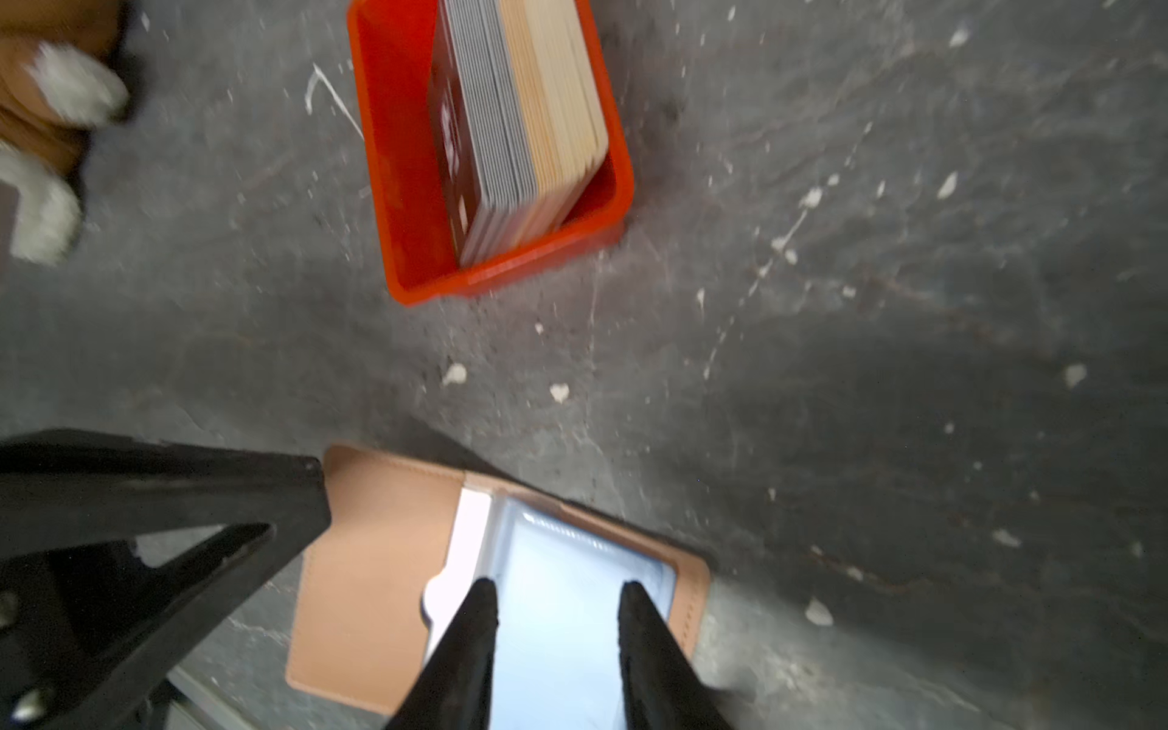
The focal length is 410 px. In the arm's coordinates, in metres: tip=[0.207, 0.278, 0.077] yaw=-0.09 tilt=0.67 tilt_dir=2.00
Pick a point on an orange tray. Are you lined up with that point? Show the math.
Orange tray: pixel (391, 26)
Spot straight below the gripper: (617, 526)
Error right in the picture ≈ -0.089 m
Error up in the picture ≈ 0.197 m
Picture right, in the arm's axes = (cos(yaw), sin(yaw)) = (cos(-0.09), sin(-0.09)) = (0.996, -0.090)
Picture up, in the arm's axes = (-sin(yaw), cos(yaw)) = (0.090, 0.996)
Move = error right × picture right + error up × picture up = -0.089 × (0.996, -0.090) + 0.197 × (0.090, 0.996) = (-0.071, 0.204) m
Goal = tip + move = (0.207, 0.278) + (-0.071, 0.204) = (0.136, 0.482) m
Distance to move = √((-0.071)² + 0.204²) = 0.216 m
Lined up (within 0.02 m)? 0.216 ≥ 0.02, so no
